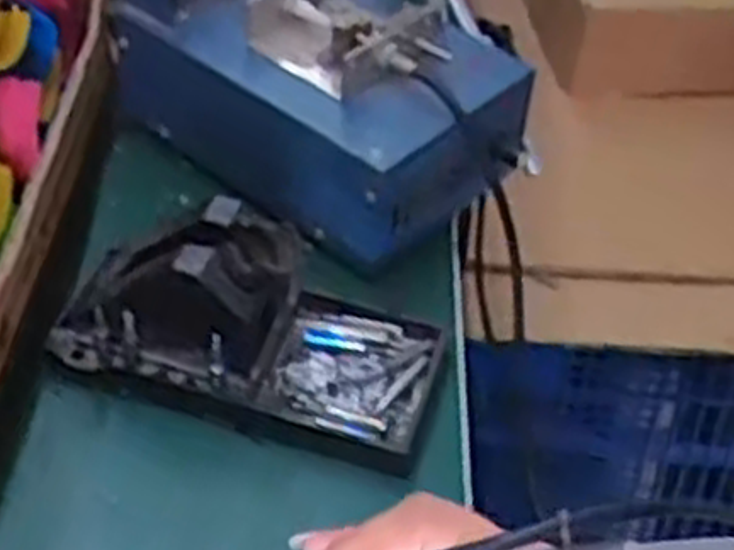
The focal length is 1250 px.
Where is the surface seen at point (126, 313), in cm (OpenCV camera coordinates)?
(-9.7, 1.6, 50.2)

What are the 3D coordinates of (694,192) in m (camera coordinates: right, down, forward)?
(0.239, -0.061, 0.937)

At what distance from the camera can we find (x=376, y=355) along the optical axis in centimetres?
53.7

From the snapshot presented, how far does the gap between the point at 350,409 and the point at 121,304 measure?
0.339 ft

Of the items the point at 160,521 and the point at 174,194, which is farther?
the point at 174,194

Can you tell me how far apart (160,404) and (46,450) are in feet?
0.164

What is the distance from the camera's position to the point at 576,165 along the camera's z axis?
3.027 feet

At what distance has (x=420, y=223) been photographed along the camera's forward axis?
58.8 cm

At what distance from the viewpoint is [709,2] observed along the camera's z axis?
942mm

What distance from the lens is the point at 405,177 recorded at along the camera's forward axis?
546 mm

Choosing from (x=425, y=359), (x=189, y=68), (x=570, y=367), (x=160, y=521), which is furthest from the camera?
(x=570, y=367)

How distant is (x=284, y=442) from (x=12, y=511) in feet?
0.358

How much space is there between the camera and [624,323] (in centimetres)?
82.6

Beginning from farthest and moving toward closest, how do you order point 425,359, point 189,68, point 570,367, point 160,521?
point 570,367 → point 189,68 → point 425,359 → point 160,521

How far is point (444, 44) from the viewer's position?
1.902ft

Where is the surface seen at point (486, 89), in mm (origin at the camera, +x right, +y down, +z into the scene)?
(55, -85, 575)

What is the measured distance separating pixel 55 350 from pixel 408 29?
0.711 ft

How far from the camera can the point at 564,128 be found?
3.159 feet

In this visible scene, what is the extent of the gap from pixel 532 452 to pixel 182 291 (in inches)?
21.59

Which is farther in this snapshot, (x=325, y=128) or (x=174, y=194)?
(x=174, y=194)

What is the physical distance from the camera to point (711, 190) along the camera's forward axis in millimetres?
937

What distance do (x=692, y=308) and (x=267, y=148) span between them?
14.47 inches

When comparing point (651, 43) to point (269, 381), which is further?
point (651, 43)
